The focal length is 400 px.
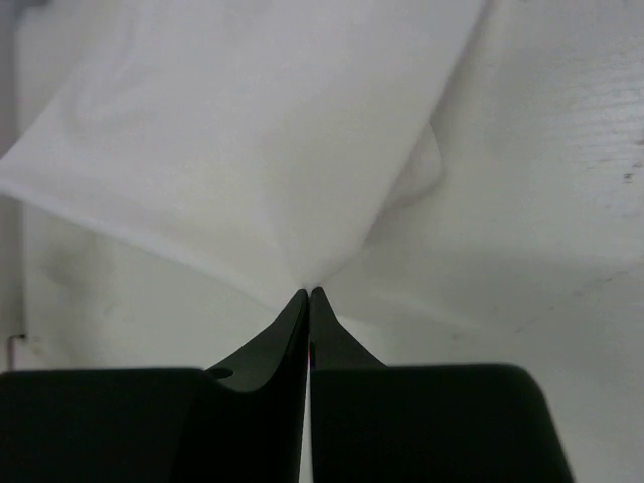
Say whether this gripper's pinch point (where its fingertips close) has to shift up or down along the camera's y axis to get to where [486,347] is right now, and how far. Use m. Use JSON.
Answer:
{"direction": "down", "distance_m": 0.029}

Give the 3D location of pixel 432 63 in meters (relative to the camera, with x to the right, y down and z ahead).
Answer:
(0.053, -0.089, 0.192)

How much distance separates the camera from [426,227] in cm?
20.2

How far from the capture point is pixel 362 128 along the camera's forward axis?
21.5cm

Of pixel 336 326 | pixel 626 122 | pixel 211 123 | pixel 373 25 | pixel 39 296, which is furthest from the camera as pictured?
pixel 39 296

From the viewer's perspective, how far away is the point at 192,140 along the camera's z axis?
295 millimetres

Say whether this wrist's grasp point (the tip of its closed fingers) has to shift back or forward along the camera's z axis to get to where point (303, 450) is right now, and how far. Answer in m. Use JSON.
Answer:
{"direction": "back", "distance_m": 0.090}

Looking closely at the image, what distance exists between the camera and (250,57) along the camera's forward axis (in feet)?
0.870

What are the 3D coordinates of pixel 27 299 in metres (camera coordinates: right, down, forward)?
(-0.455, 0.083, 0.600)

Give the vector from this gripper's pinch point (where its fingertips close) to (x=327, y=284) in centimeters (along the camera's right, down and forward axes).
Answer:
(0.7, 0.5, 9.3)

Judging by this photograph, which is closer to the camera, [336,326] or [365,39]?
[336,326]

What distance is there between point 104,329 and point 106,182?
0.194 meters

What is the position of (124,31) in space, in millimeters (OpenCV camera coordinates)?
(-183, -195, 358)

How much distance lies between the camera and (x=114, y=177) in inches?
12.80

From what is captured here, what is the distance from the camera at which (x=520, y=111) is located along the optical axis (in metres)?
0.172

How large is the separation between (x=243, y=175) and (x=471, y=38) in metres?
0.157

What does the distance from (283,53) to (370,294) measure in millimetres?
158

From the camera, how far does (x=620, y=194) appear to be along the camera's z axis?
152mm

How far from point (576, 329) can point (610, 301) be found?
1.7 centimetres

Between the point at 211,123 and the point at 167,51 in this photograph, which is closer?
the point at 211,123

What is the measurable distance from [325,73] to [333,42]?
0.68 inches

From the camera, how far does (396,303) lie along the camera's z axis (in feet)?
0.702

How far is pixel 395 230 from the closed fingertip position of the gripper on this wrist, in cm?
8.1

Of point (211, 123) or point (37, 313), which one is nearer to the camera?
point (211, 123)

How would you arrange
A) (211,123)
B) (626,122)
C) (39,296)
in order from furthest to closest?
(39,296), (211,123), (626,122)

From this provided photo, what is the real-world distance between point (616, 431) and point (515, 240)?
0.085 m

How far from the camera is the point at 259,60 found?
0.260 metres
